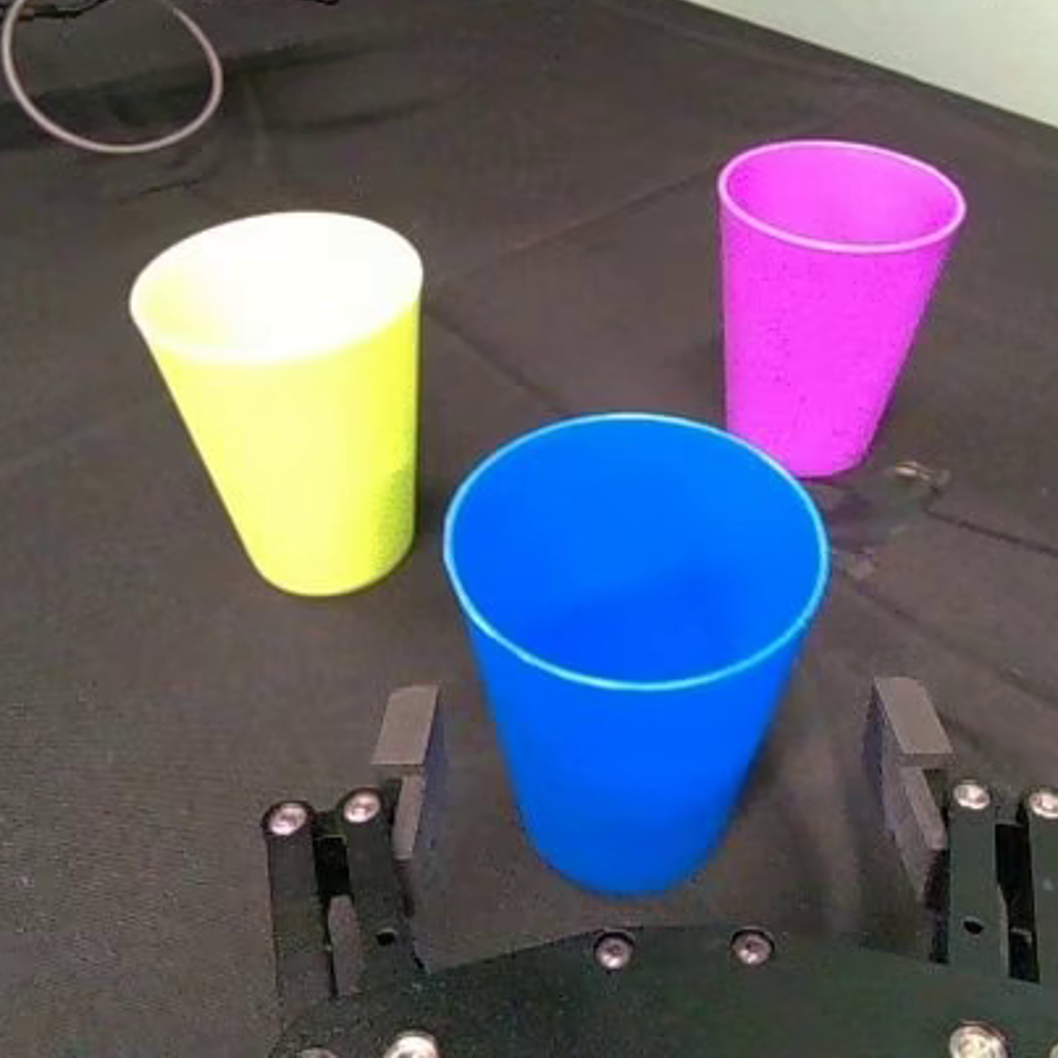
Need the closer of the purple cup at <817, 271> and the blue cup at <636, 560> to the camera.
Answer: The blue cup
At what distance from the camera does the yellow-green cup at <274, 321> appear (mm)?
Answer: 259mm
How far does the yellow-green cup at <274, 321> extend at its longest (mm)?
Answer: 93mm
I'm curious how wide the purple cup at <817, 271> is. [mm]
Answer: 53mm
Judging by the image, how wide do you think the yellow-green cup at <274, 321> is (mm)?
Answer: 56mm
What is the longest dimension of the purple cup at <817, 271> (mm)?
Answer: 94mm
